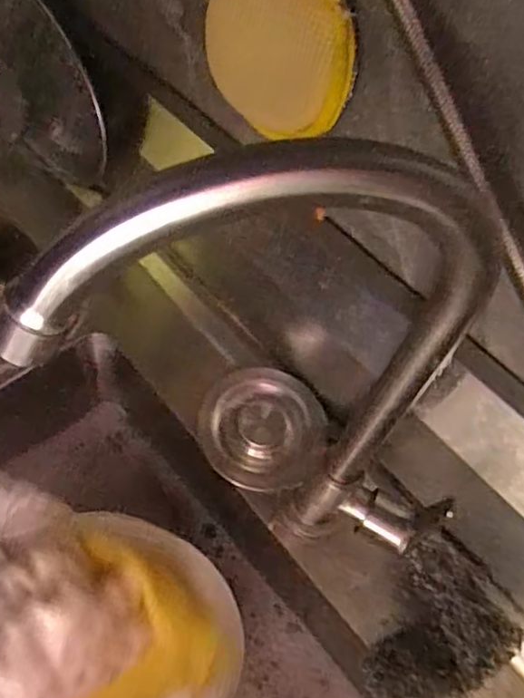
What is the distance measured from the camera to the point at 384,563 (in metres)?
0.41

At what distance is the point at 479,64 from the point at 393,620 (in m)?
0.31

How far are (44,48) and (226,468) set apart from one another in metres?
0.36

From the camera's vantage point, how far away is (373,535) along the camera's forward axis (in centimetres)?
38.2

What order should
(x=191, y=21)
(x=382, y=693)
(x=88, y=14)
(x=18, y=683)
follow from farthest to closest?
(x=88, y=14), (x=191, y=21), (x=382, y=693), (x=18, y=683)

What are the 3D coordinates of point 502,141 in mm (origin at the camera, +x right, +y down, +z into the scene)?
(103, -90, 277)

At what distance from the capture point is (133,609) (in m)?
0.39

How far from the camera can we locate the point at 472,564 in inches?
16.08

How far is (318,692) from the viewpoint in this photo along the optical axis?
0.48 meters

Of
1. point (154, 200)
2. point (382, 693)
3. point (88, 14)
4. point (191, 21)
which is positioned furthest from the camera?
point (88, 14)

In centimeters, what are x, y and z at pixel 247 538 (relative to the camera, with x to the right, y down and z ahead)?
(-1.5, 15.0, 52.3)

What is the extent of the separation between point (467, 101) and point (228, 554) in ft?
1.26

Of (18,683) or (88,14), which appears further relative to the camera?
(88,14)

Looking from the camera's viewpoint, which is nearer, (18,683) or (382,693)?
(18,683)

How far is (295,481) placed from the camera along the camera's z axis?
0.42 metres

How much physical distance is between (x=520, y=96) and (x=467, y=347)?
138 mm

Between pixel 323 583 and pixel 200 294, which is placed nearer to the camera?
pixel 323 583

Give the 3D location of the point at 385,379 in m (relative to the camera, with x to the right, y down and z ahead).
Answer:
(0.051, 0.012, 0.277)

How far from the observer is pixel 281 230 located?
40.0 centimetres

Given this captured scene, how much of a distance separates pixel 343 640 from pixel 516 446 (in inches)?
8.95

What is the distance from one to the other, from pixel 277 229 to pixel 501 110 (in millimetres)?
162

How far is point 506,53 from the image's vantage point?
254 mm

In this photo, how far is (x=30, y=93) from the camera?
521 mm
